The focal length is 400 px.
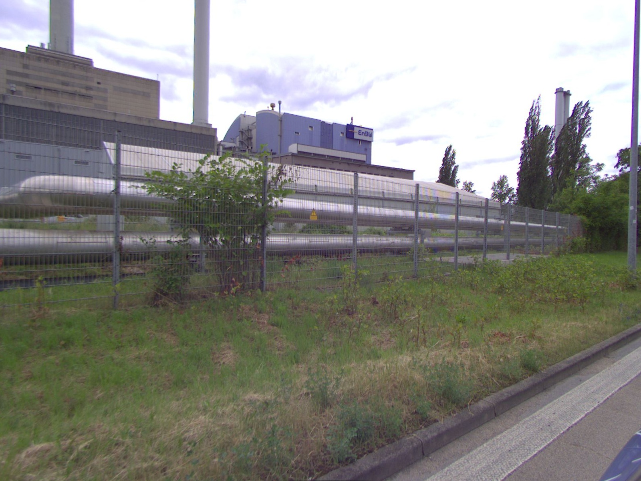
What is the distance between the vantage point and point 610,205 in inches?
1103

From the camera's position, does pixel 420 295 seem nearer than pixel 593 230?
Yes

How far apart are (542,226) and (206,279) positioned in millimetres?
17976

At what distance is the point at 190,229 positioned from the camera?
21.1 feet

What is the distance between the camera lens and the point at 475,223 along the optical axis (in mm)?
13635

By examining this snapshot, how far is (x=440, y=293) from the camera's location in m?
8.57

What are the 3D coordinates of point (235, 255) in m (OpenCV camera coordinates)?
(-1.53, 0.25, 7.20)

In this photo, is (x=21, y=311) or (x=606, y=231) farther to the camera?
(x=606, y=231)

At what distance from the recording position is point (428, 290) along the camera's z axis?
26.6ft

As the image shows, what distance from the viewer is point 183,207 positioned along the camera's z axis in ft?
21.6

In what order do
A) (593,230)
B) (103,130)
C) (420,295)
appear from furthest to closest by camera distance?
(593,230), (420,295), (103,130)

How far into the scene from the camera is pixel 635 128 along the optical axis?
10992 mm

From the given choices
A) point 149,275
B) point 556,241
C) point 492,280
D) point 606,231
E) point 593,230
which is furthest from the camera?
point 606,231

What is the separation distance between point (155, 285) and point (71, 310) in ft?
3.66

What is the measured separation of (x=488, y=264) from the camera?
482 inches

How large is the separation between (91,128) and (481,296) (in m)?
7.80

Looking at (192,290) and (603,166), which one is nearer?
(192,290)

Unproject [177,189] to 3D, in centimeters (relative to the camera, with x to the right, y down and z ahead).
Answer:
(-235, -80, 658)

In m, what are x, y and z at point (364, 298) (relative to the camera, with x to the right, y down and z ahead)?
(0.87, 1.09, 7.81)

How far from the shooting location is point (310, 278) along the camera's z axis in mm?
9059

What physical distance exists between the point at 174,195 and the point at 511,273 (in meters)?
9.25

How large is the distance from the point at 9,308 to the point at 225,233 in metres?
3.05

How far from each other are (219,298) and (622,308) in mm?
7320
